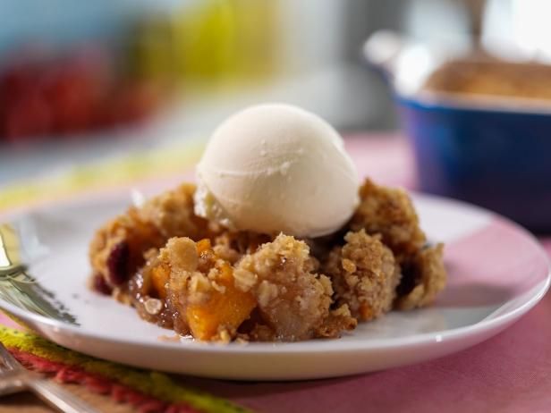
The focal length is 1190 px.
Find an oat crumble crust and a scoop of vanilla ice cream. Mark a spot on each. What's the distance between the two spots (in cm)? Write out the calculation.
Oat crumble crust: at (267, 271), depth ≈ 37.5 cm
Scoop of vanilla ice cream: at (277, 173), depth ≈ 42.0 cm
Offset in the image plane ≈ 3.2 cm
Depth offset = 42.0 - 37.5 = 4.5 cm
Straight-line distance = √(offset in the image plane² + depth offset²) = √(3.2² + 4.5²) = 5.5 cm
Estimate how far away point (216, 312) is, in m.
0.372
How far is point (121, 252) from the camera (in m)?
0.424
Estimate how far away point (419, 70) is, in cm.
61.7
